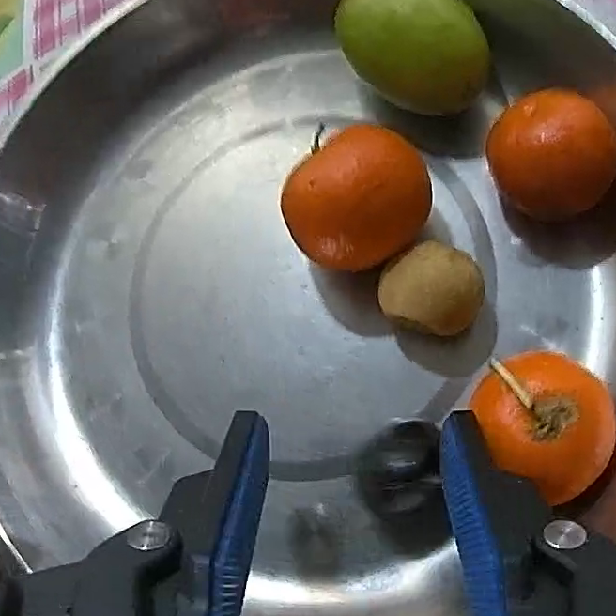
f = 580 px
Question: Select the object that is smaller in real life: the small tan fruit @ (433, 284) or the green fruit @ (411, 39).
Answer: the small tan fruit

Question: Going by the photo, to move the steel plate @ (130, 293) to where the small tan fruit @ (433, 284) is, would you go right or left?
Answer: right

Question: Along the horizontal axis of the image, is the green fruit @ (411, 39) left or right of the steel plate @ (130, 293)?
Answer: right

